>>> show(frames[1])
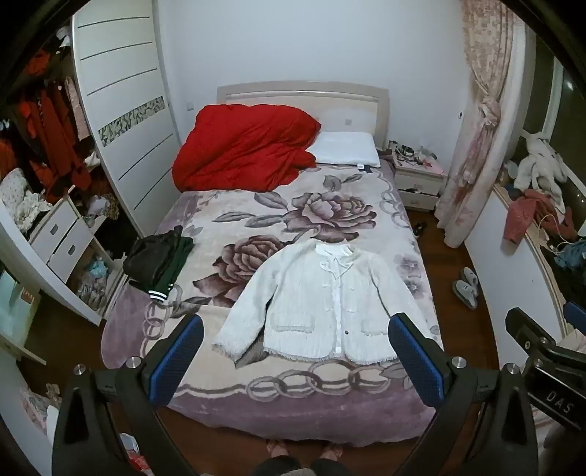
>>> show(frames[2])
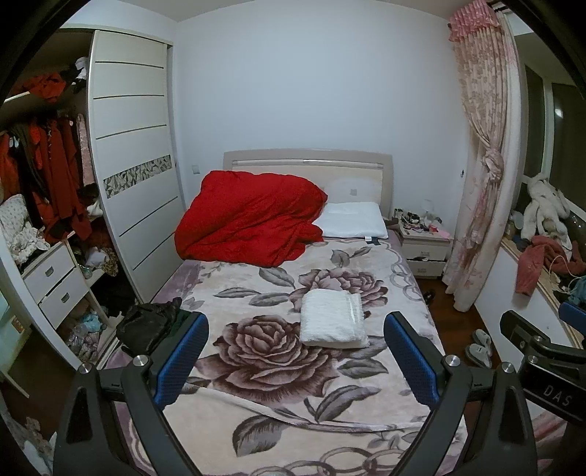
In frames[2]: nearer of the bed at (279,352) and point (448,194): the bed at (279,352)
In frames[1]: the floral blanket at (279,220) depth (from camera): 114 centimetres
